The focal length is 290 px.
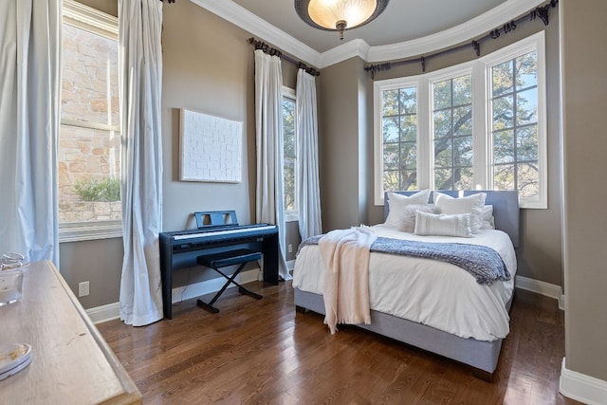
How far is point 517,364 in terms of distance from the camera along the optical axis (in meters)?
1.86

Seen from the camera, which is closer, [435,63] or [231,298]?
[231,298]

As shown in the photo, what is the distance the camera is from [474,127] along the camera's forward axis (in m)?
3.72

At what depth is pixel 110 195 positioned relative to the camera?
2576mm

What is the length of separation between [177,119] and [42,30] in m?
1.13

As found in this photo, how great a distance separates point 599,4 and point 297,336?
2.64 metres

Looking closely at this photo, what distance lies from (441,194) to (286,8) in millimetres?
2851

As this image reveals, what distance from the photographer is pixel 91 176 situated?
98.2 inches

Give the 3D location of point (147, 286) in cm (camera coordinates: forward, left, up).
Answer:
(252, 133, -72)

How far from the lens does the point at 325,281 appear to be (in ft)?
7.71

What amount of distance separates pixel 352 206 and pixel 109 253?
3011 mm

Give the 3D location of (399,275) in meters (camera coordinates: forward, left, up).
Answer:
(2.01, -0.66, -0.50)

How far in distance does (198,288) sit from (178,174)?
121 cm

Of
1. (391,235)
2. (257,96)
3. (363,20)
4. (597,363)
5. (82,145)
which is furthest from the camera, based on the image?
(257,96)

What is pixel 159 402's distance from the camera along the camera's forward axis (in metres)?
1.54

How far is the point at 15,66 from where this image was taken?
199 centimetres

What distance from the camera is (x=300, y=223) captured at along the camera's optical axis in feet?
13.6

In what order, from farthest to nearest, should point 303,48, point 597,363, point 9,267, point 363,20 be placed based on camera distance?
point 303,48 > point 363,20 > point 597,363 > point 9,267

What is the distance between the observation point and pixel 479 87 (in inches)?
145

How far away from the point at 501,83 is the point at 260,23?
9.86ft

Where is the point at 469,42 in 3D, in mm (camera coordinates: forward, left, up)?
(3752, -2121, 2042)

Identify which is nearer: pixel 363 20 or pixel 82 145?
pixel 363 20

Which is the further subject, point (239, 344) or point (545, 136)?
point (545, 136)
